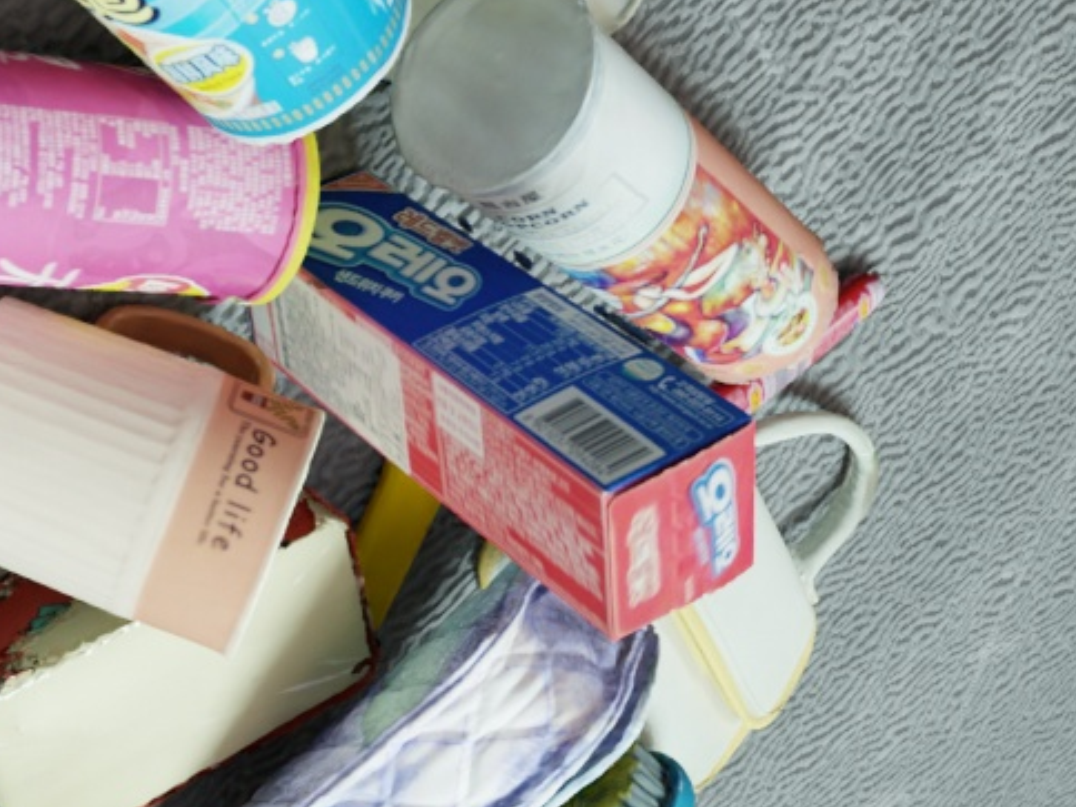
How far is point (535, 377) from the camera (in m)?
0.604
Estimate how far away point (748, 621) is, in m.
0.824
